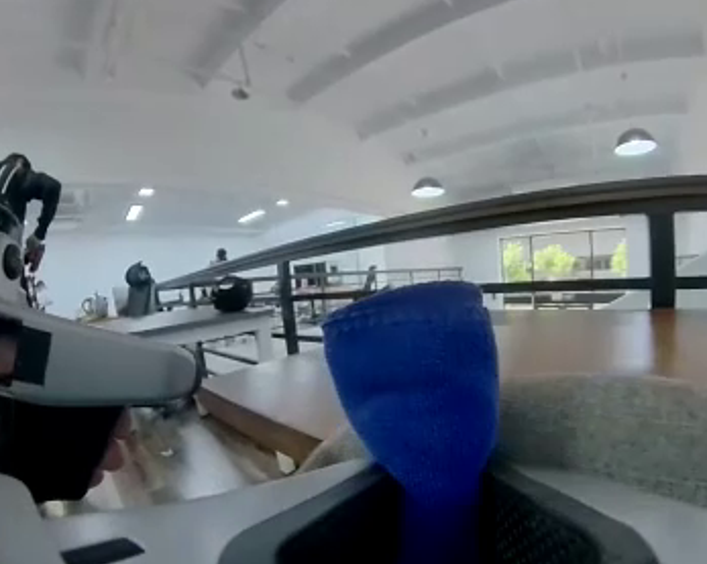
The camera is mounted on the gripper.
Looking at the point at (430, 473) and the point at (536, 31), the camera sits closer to the point at (430, 473).
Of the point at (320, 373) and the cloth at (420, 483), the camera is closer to the cloth at (420, 483).
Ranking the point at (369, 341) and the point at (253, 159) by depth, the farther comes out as the point at (253, 159).
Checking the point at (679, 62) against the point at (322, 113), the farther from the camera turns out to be the point at (322, 113).
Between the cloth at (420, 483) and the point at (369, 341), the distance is 0.05 metres.
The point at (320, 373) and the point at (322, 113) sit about 5.53 metres from each other.
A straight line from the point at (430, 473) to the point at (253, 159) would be 5.09 metres long.
